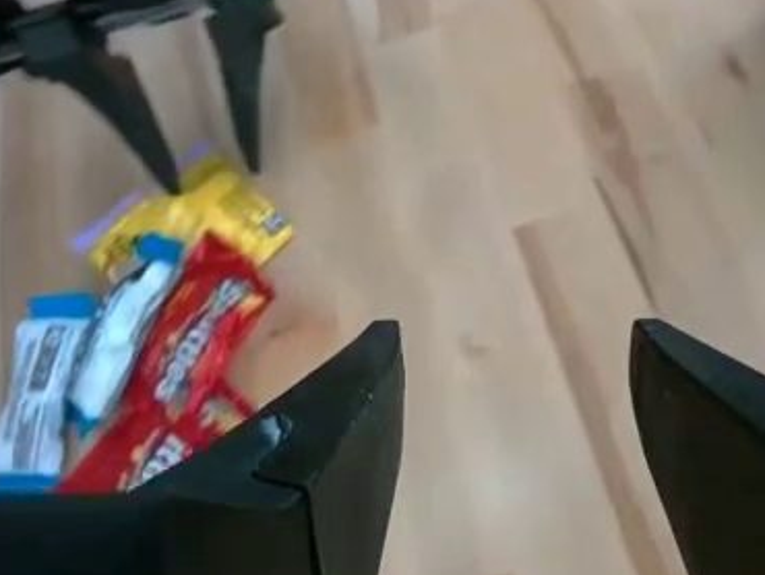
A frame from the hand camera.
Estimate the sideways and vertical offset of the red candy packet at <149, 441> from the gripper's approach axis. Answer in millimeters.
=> left: 147 mm and down: 123 mm
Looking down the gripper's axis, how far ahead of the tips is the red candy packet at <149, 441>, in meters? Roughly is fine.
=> 0.14 m
